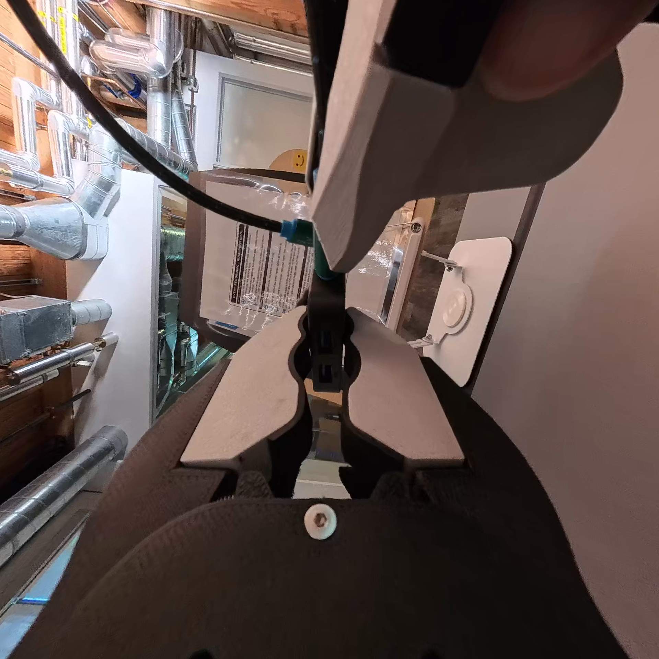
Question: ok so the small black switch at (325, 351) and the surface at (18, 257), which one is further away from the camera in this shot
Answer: surface at (18, 257)

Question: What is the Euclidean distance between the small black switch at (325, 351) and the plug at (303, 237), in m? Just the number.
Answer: 0.05

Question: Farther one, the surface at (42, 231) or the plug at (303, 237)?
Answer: surface at (42, 231)

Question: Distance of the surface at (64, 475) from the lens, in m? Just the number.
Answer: 2.30

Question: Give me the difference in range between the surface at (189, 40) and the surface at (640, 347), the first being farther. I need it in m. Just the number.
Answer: 2.90

